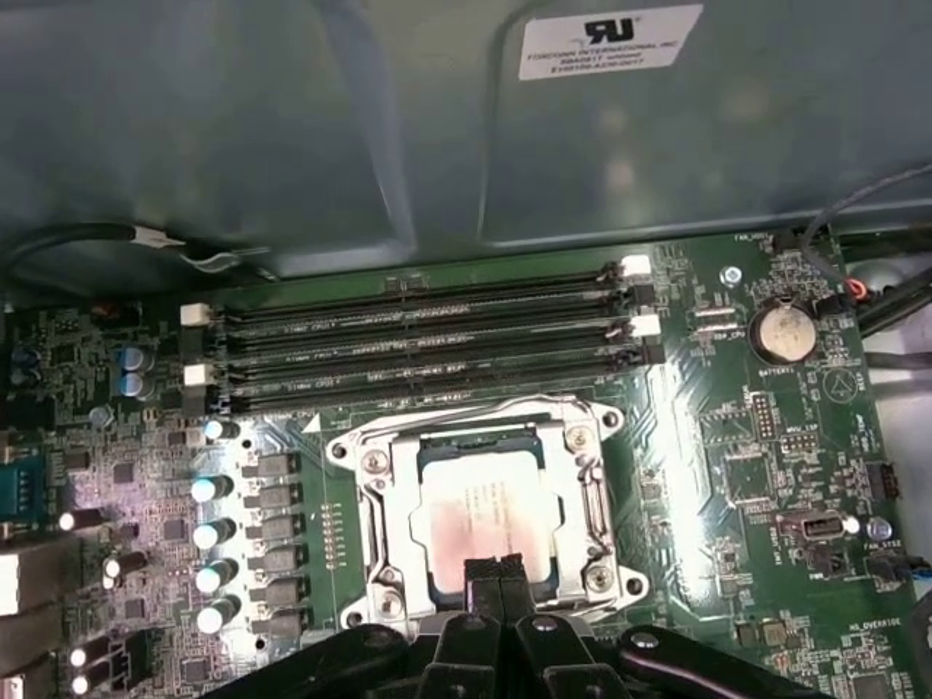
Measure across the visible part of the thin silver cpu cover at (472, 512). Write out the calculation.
Physical size ≈ 8.3 cm
Edge pixels: (360, 525), (609, 498)
Apparent size = √((609 - 360)² + (525 - 498)²) = 250 px
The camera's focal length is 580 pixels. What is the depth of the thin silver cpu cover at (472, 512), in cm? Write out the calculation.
Depth = focal length × physical size / apparent size = 580 × 8.3 / 250 = 19.3 cm
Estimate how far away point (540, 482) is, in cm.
19.2
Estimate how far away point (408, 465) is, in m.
0.19
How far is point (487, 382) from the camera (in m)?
0.20
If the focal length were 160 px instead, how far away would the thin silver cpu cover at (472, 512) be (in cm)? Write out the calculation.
Depth = focal length × physical size / apparent size = 160 × 8.3 / 250 = 5.3 cm
